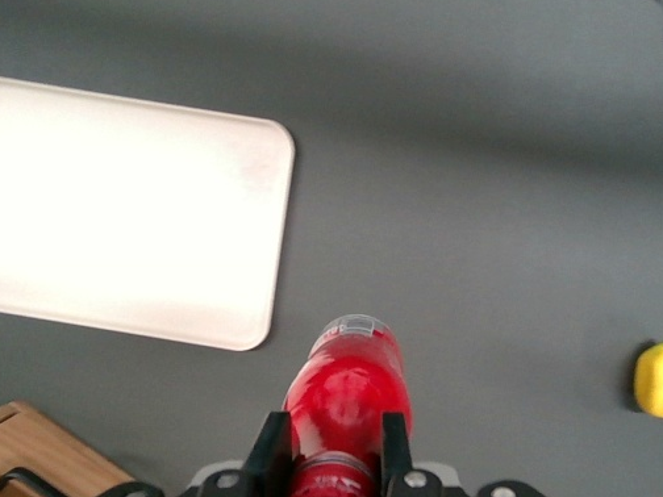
Can you see whether the coke bottle at <343, 400> or point <518, 65> is farther from the camera?
Point <518, 65>
Could you check if point <71, 360> is closer to the camera than 36 cm?
Nope
Is the separation between point <159, 239> and the camera under 30 cm?
Nope
does the camera sit more than 100 cm from point <119, 339>
Nope
Taking 90 cm as the threshold, is point <466, 122> beyond it from the camera?
Nope
Point <351, 149> is how far from the camera? [cm]
57.8 cm
Estimate the distance between the camera and point <34, 118>. [cm]
59.6 cm
